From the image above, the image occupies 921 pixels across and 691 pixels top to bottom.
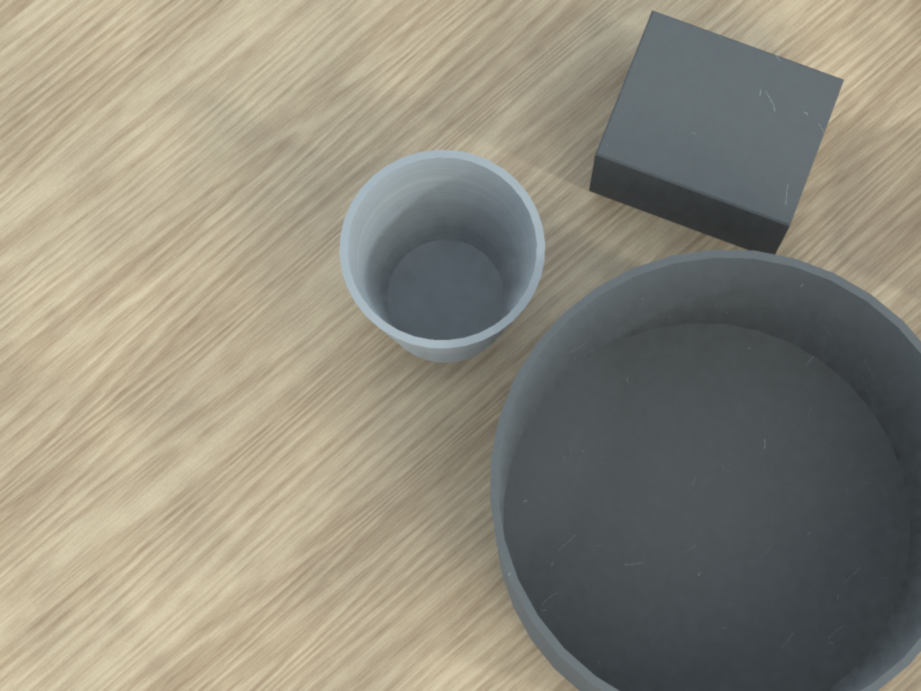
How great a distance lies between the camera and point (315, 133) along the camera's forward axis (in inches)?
33.81

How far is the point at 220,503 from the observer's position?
826mm

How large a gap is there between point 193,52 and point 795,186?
0.836 feet

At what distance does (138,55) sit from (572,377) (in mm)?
224

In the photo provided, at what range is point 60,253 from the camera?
84.9 cm

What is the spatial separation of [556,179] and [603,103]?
0.124ft

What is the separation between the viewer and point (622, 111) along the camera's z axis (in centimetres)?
80.8

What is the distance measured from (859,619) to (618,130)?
8.27 inches

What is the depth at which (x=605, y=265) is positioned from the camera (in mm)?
845

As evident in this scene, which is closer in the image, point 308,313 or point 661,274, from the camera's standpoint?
point 661,274

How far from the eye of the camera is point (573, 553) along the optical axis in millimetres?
816

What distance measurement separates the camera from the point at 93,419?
0.83 meters

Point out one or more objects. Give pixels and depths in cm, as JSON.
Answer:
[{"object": "cup", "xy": [442, 253], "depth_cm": 84.3}]

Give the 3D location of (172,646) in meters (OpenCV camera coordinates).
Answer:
(-0.112, 0.117, 0.814)

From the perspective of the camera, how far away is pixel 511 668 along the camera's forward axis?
810mm

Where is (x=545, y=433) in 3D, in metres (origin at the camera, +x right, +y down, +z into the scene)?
(0.034, 0.035, 0.826)

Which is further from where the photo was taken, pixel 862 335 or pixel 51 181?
pixel 51 181
